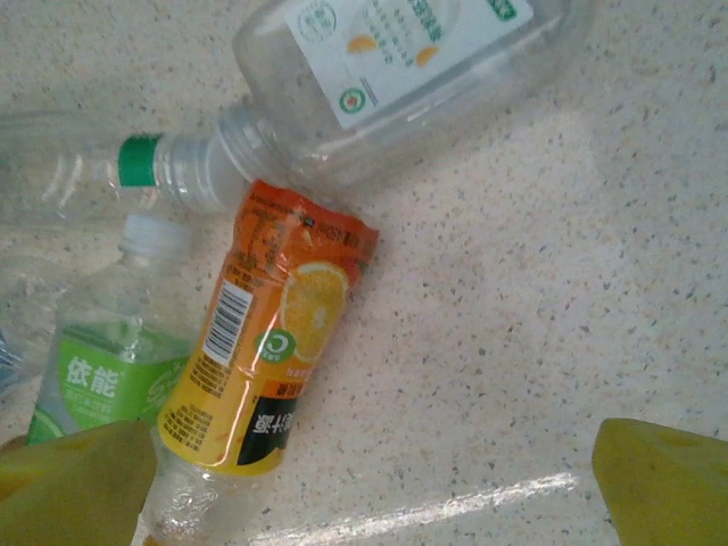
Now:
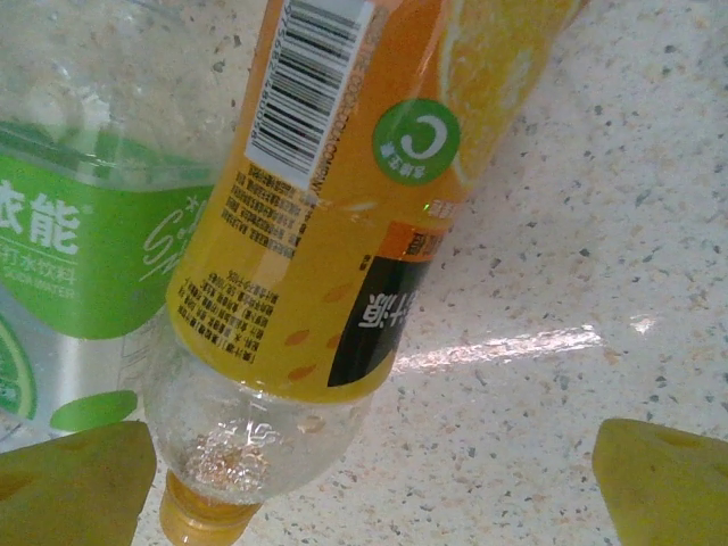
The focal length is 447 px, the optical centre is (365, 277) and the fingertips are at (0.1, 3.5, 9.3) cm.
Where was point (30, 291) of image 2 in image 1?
[85, 418]
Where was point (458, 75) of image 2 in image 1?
[289, 319]
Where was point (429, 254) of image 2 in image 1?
[292, 394]
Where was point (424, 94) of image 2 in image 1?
[275, 327]
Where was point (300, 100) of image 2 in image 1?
[225, 328]
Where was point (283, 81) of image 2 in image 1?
[219, 319]
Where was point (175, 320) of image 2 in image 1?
[161, 431]
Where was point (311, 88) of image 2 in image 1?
[229, 324]
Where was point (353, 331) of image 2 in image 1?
[250, 434]
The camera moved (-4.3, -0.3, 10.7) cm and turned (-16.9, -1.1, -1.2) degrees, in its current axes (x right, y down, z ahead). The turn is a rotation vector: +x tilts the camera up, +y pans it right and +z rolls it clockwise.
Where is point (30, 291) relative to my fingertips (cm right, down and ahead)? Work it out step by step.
In image 1: (85, 418)
Lens distortion: small
With the camera's turn undone = (85, 418) rotated by (16.9, 1.1, 1.2) degrees = (107, 276)
Disparity in x = 107 - 30 = 77 px
Pixels from centre = 107 - 365 = -258 px
Depth = (focal length × move right - pixels from centre × move ahead) / disparity = (447 × (-4.3) - (-258) × 10.7) / 77 = (-1922.1 - (-2760.6)) / 77 = 838.5 / 77 = 10.9 cm
Right of the camera = (x - centre x) × depth / focal length = (30 - 365) × 10.9 / 447 = -8.2 cm
Down from the camera = (y - centre y) × depth / focal length = (291 - 277) × 10.9 / 447 = 0.3 cm
From the fingertips = (right, down, depth) - fingertips = (-8.2, 0.3, 10.9) - (0.1, 3.5, 9.3) = (-8.3, -3.2, 1.6) cm
Between the fingers? no
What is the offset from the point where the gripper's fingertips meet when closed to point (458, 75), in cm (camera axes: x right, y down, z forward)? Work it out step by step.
In image 1: (289, 319)
Lens distortion: small
With the camera's turn undone = (289, 319) rotated by (16.9, 1.1, 1.2) degrees = (297, 184)
Disparity in x = 297 - 458 = -161 px
Pixels from centre = 297 - 365 = -68 px
Depth = (focal length × move right - pixels from centre × move ahead) / disparity = (447 × (-4.3) - (-68) × 10.7) / (-161) = (-1922.1 - (-727.6)) / (-161) = -1194.5 / (-161) = 7.4 cm
Right of the camera = (x - centre x) × depth / focal length = (458 - 365) × 7.4 / 447 = 1.5 cm
Down from the camera = (y - centre y) × depth / focal length = (75 - 277) × 7.4 / 447 = -3.3 cm
From the fingertips = (right, down, depth) - fingertips = (1.5, -3.3, 7.4) - (0.1, 3.5, 9.3) = (1.4, -6.8, -1.9) cm
Between the fingers? no
